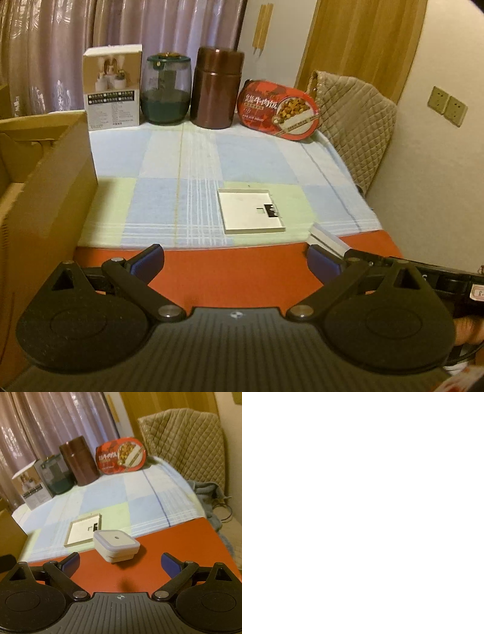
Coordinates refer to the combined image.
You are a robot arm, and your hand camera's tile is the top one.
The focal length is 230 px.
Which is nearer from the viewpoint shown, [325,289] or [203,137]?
[325,289]

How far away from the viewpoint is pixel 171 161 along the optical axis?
397mm

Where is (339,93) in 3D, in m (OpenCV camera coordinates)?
(0.313, -0.296, 0.586)

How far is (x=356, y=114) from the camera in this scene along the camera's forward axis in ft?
2.09

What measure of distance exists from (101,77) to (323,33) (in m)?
0.59

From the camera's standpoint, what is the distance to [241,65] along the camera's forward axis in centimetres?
45.7

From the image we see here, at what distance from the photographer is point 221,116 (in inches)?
20.26

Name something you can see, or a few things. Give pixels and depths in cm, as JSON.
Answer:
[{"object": "red food tub", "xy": [277, 110], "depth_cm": 52.6}, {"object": "cardboard box", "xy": [45, 192], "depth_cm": 15.4}, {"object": "brown canister", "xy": [217, 87], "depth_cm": 46.9}, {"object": "flat white square plate", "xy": [250, 211], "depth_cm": 33.7}, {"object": "white carton", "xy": [111, 87], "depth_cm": 39.0}, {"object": "checked cloth", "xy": [168, 169], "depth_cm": 37.9}]

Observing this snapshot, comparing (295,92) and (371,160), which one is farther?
(371,160)

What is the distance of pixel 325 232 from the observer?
0.26 meters

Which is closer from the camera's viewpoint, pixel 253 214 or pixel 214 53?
pixel 253 214

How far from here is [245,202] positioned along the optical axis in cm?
34.9

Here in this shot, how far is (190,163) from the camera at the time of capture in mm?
402

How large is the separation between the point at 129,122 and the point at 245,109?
0.932 ft

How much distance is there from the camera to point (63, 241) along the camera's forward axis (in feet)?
0.63

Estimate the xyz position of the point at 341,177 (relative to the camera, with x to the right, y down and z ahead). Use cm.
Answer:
(23.4, -3.1, 46.6)

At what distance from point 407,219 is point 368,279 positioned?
2.920ft

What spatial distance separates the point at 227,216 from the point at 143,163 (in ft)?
0.61
